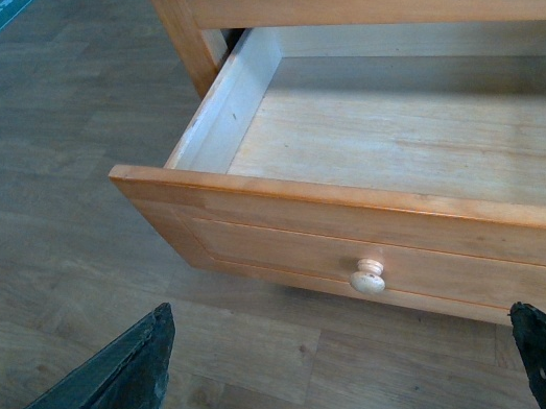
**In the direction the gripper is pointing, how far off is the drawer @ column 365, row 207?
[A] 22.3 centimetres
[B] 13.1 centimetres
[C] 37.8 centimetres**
B

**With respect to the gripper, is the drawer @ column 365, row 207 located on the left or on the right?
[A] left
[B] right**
B

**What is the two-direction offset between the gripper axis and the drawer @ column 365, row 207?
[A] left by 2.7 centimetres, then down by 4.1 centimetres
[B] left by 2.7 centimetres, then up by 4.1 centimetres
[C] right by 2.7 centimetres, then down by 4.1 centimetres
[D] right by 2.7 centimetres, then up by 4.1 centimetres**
C

